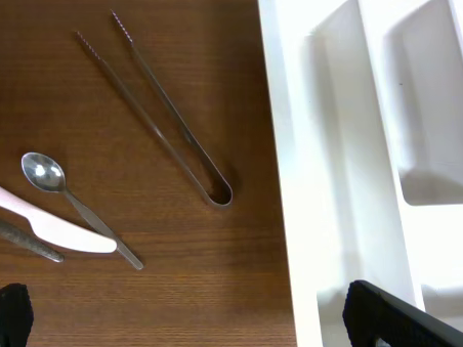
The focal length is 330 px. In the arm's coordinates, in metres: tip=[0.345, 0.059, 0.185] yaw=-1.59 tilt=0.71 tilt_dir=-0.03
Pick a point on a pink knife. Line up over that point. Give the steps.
Pink knife: at (27, 207)
Where the gripper would land: (186, 279)
Error right in the image ≈ -0.140 m
Error up in the image ≈ 0.059 m
Image right, in the arm's axes = (cos(yaw), sin(yaw)) = (cos(-1.59), sin(-1.59)) = (-0.019, -1.000)
Image up, in the arm's axes = (-sin(yaw), cos(yaw)) = (1.000, -0.019)
Move = error right × image right + error up × image up = -0.140 × (-0.019, -1.000) + 0.059 × (1.000, -0.019) = (0.062, 0.139) m
New position = tip + move = (0.345, 0.059) + (0.062, 0.139) = (0.407, 0.198) m
Distance to move = √(0.062² + 0.139²) = 0.152 m
Lined up before the move (within 0.02 m)? 0.152 ≥ 0.02, so no
